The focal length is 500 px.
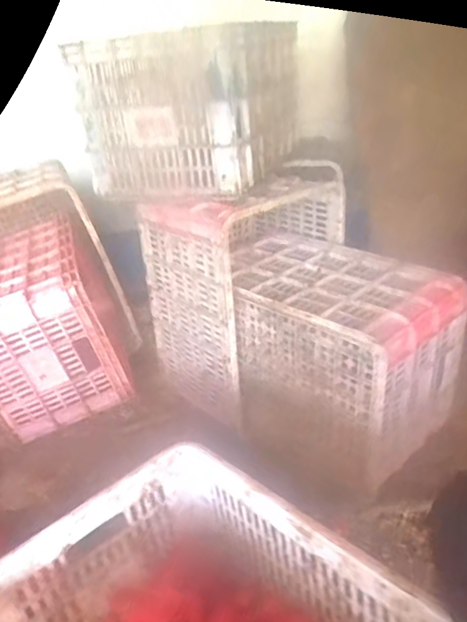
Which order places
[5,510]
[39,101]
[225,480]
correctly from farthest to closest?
1. [39,101]
2. [5,510]
3. [225,480]

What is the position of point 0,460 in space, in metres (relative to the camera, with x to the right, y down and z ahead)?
(-0.538, 0.345, 1.150)

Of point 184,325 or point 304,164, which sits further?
point 304,164

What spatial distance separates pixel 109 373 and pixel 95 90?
60.3 centimetres

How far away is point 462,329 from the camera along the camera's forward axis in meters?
0.975

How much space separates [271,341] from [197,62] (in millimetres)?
517

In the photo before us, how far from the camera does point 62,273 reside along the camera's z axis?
1.073 m

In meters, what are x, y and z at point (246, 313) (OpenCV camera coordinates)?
(0.025, 0.004, 0.985)

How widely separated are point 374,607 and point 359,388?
0.357 metres

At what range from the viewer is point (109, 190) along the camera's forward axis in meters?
1.083

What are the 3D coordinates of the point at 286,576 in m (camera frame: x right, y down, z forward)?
(0.071, 0.355, 0.663)

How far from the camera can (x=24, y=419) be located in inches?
45.31

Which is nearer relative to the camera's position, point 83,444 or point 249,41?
point 249,41

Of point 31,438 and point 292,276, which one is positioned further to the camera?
point 31,438

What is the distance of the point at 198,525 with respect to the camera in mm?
785

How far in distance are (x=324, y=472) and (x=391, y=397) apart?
0.888 feet

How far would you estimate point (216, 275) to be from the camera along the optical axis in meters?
0.963

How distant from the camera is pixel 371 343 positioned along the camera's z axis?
77.1 cm

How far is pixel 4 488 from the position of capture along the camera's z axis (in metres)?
1.072

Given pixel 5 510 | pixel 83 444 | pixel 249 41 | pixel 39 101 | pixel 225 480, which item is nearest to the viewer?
pixel 225 480

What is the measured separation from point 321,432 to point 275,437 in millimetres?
141

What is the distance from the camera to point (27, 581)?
0.627 metres

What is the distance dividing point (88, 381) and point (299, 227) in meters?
0.632
